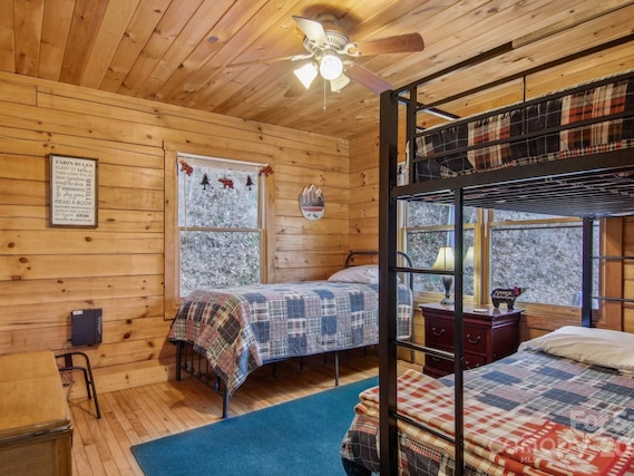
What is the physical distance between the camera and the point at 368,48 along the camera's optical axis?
221 cm

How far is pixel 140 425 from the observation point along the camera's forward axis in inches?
108

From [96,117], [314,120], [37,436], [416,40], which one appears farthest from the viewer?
[314,120]

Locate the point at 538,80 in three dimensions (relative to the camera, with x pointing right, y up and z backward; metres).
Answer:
(1.67, 1.18, -3.09)

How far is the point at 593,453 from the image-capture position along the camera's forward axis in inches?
48.4

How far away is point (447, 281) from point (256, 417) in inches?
74.7

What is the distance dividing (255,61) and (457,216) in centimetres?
160

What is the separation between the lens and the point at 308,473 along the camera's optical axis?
84.3 inches

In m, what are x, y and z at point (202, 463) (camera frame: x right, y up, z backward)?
(-0.61, -1.21, -2.25)

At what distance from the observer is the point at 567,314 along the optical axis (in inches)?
116

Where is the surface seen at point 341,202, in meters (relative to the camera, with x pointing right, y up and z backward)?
(0.29, 0.41, -4.84)

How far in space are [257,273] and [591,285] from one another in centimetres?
285

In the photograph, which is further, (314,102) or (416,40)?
(314,102)

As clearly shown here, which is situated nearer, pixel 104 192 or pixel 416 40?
pixel 416 40

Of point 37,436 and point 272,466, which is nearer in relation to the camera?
point 37,436

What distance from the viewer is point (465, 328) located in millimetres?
3122

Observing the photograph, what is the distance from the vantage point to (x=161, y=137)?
369cm

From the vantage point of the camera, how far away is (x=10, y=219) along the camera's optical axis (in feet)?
10.1

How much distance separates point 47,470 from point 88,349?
91.4 inches

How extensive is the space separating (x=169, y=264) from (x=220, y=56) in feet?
5.93

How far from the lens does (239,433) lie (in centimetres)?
260

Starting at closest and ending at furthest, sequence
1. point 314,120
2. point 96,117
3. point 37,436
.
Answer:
point 37,436, point 96,117, point 314,120

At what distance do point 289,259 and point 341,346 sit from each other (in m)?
1.32
